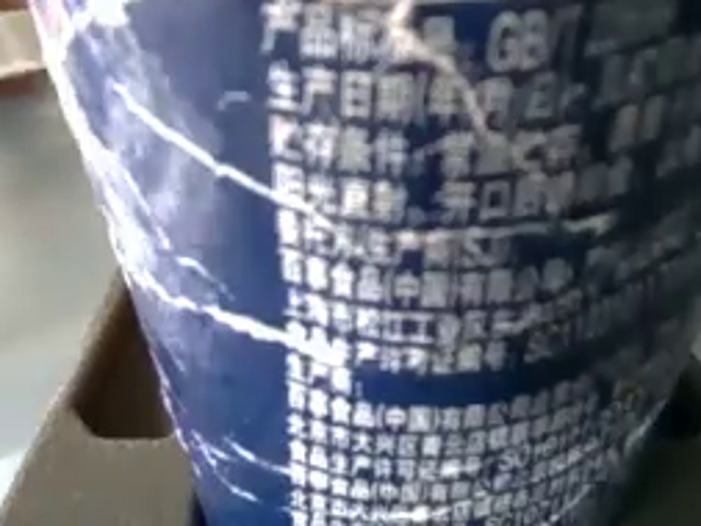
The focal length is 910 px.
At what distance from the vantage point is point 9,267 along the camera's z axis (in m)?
0.317

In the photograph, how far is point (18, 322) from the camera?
30.1cm

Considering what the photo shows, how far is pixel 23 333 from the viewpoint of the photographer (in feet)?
0.975

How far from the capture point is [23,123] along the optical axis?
367 mm
